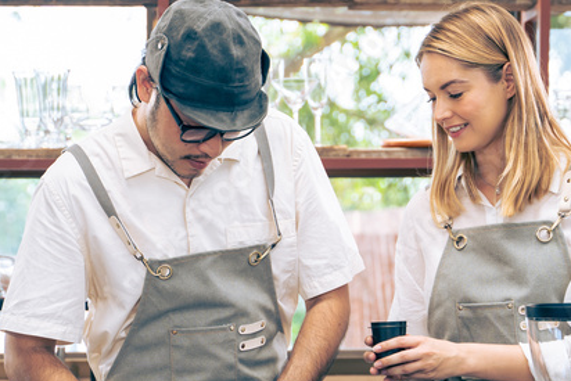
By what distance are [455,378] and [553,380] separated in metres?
0.54

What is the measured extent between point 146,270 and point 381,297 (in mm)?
1731

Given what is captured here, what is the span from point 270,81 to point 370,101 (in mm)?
353

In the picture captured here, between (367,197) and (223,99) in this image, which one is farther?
(367,197)

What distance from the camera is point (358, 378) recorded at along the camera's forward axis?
329 centimetres

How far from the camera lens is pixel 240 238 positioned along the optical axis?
2067mm

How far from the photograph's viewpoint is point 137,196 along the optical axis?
203cm

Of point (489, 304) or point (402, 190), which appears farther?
point (402, 190)

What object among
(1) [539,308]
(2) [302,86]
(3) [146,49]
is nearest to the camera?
(1) [539,308]

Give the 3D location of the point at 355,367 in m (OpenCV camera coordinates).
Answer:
(0.20, 0.50, 3.32)

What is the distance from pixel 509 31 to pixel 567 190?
0.30 meters

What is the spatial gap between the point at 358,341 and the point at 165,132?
1732 mm

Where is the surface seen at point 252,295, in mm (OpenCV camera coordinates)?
(-57, 184, 2063)

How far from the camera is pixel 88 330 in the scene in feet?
6.78

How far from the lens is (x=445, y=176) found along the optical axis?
7.09 ft

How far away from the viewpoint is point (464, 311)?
211cm

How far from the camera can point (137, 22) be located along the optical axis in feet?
11.4

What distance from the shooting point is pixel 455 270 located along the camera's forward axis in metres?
2.12

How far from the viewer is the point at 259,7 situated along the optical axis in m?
3.13

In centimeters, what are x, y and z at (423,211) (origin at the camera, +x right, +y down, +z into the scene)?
(26, 4, 220)

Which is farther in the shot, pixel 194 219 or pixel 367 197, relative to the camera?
pixel 367 197

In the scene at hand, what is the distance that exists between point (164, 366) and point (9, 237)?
61.8 inches

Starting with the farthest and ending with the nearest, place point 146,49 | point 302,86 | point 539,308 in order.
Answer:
point 302,86
point 146,49
point 539,308
